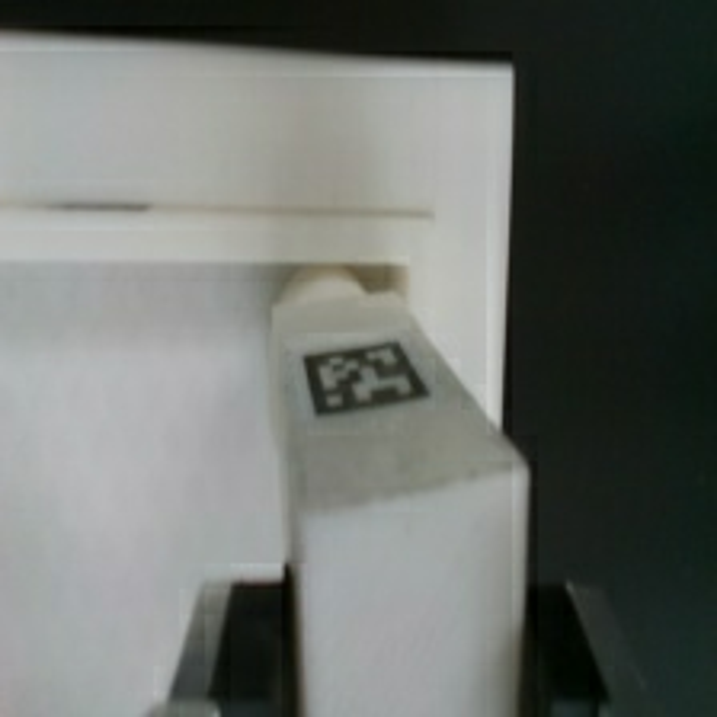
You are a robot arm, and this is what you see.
Input: How far is the spot at (449, 100) from where the picture was taken? Reply in plain English.
Output: It's roughly 0.126 m from the lens.
Input: Please compute the straight-line distance between the spot at (680, 62) and the spot at (654, 385). Reply in plain English.
Output: About 0.061 m apart.
Input: Say the depth of the spot at (430, 75). Reply in plain English.
Output: 0.124 m, roughly.
Input: For this image, is the spot at (654, 385) less than 0.39 m away from the camera? Answer yes or no.
Output: Yes.
Input: Roughly how far is the spot at (123, 401) from the spot at (430, 75) in the actual scene? Reply in plain English.
Output: Around 0.100 m, point to point.
Input: How far is the spot at (46, 616) from me, looking through this camera? Reply in plain English.
Output: I'd say 0.151 m.
Input: So how far is the spot at (449, 100) from the spot at (46, 616)? Reply in plain English.
Output: approx 0.143 m
